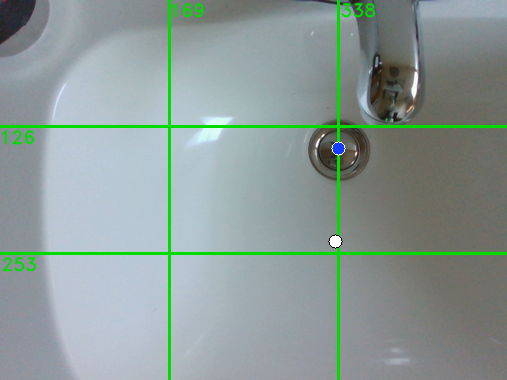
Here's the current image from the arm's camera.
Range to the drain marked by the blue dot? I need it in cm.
43.6 cm
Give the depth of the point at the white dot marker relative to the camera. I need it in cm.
43.2 cm
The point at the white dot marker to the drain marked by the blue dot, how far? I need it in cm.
8.4 cm
